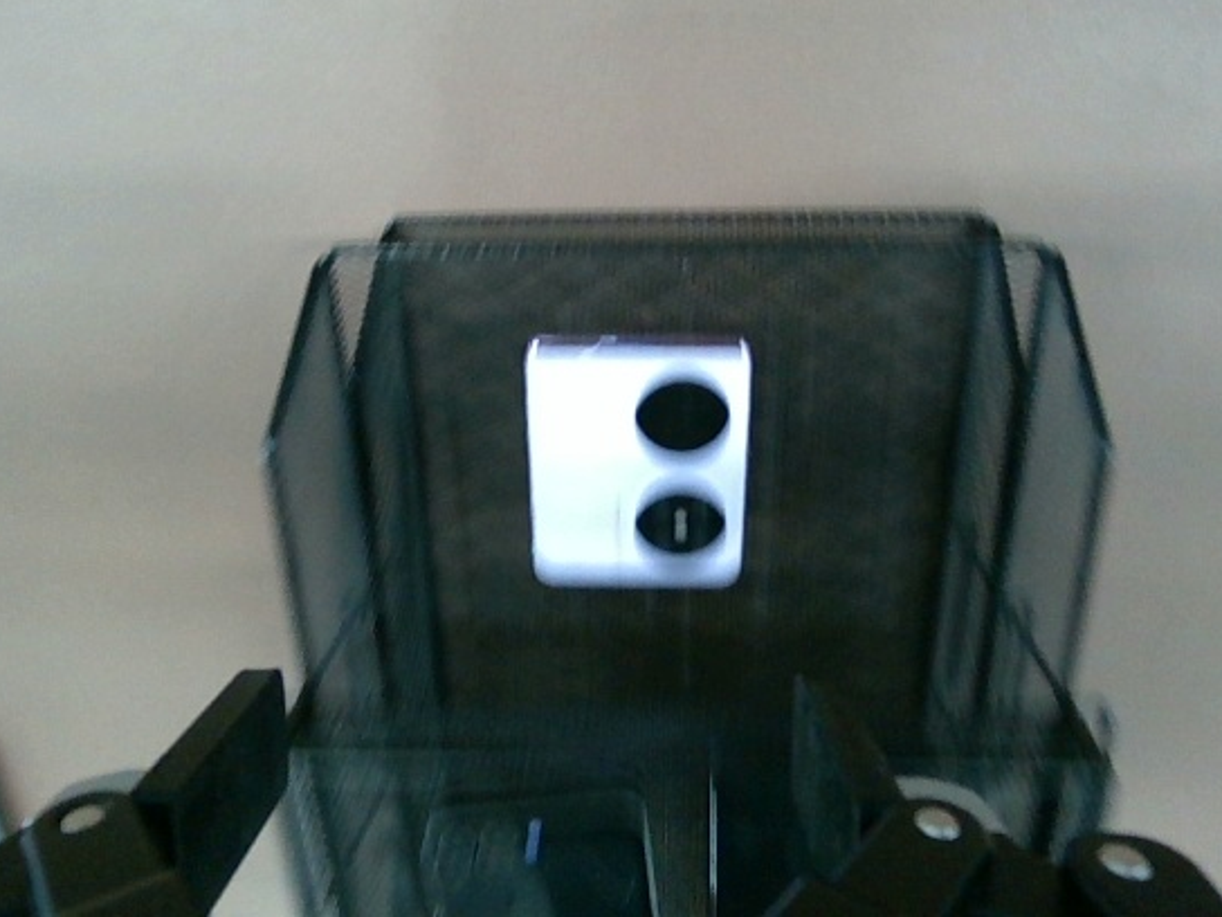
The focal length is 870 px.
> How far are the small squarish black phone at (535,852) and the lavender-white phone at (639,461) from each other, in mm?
158
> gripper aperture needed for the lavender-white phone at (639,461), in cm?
9.5
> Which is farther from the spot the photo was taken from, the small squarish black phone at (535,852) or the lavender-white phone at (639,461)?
lavender-white phone
